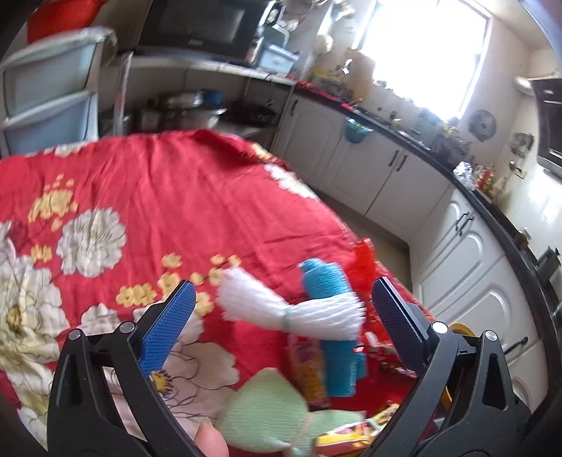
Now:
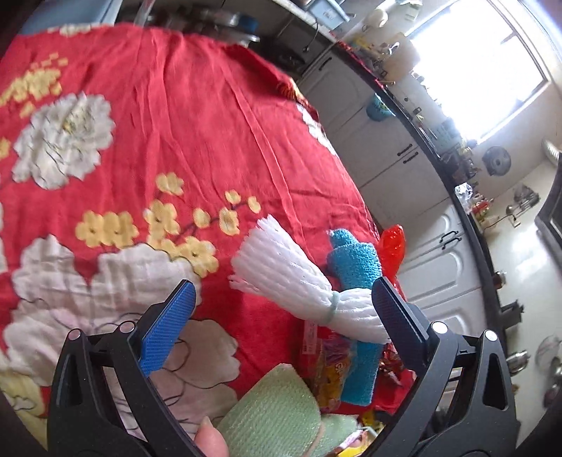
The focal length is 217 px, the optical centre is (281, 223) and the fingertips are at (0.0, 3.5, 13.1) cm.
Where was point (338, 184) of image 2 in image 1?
[311, 222]
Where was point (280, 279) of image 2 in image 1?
[242, 304]
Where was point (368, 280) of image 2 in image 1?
[330, 292]
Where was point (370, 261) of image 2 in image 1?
[332, 277]
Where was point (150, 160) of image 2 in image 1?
[155, 248]
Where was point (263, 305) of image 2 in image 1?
[252, 328]
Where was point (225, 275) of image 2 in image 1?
[220, 312]
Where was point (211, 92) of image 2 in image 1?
[189, 182]
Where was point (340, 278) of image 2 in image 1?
[309, 296]
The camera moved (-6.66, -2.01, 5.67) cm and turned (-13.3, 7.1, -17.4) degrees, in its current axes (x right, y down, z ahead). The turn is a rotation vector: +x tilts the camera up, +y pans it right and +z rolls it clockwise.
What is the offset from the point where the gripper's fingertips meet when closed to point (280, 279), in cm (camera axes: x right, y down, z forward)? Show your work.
Match in image 1: (242, 304)
Lens distortion: small
Without the rotation = (242, 304) rotated by (13.3, -7.1, 17.4) degrees = (202, 234)
Shift in x = 202 − 280 = -78 px
Pixels from centre = 202 − 281 = -79 px
Depth = (focal length × move right − pixels from centre × move ahead) ÷ shift = (217 × (-6.66) − (-79) × 5.67) ÷ (-78) = (-1445.22 − (-447.93)) ÷ (-78) = -997.29 ÷ (-78) = 12.8 cm
Right of the camera = (x − centre x) × depth ÷ focal length = (280 − 281) × 12.8 ÷ 217 = -0.1 cm
Down from the camera = (y − centre y) × depth ÷ focal length = (279 − 223) × 12.8 ÷ 217 = 3.3 cm
From the fingertips = (right, down, depth) − fingertips = (-0.1, 3.3, 12.8) − (0.0, 3.5, 13.1) = (-0.1, -0.2, -0.3) cm
Would the fingertips close on that exact spot? yes
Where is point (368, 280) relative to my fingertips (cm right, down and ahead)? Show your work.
Match in image 1: (330, 292)
Lens distortion: small
Without the rotation = (330, 292) rotated by (13.3, -7.1, 17.4) degrees = (287, 246)
Shift in x = 287 − 368 = -81 px
Pixels from centre = 287 − 281 = 6 px
Depth = (focal length × move right − pixels from centre × move ahead) ÷ shift = (217 × (-6.66) − 6 × 5.67) ÷ (-81) = (-1445.22 − 34.02) ÷ (-81) = -1479.24 ÷ (-81) = 18.3 cm
Right of the camera ≈ 8.0 cm
Down from the camera ≈ 5.1 cm
From the fingertips = (right, down, depth) − fingertips = (8.0, 5.1, 18.3) − (0.0, 3.5, 13.1) = (8.0, 1.6, 5.2) cm
Would the fingertips close on that exact spot? no
